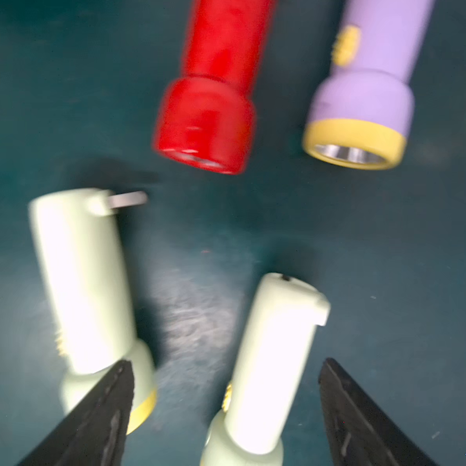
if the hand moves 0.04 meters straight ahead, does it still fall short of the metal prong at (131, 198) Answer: yes
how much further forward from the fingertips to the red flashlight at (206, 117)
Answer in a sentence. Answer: Projected onto the approach axis, the distance from the fingertips to the red flashlight at (206, 117) comes to 0.063 meters.
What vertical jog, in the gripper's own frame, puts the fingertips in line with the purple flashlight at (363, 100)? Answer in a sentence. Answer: The up/down offset of the purple flashlight at (363, 100) from the tool axis, in the tool frame, is 0.081 meters up.
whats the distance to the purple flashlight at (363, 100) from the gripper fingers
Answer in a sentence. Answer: Measured at the fingertips, my distance to the purple flashlight at (363, 100) is 0.125 meters.
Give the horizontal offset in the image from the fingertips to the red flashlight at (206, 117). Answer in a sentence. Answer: The side offset from the fingertips to the red flashlight at (206, 117) works out to 0.008 meters to the left.
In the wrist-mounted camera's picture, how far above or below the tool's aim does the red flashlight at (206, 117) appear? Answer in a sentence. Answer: In the eye-in-hand camera, the up/down gap between the gripper's aim and the red flashlight at (206, 117) is 0.075 meters up.
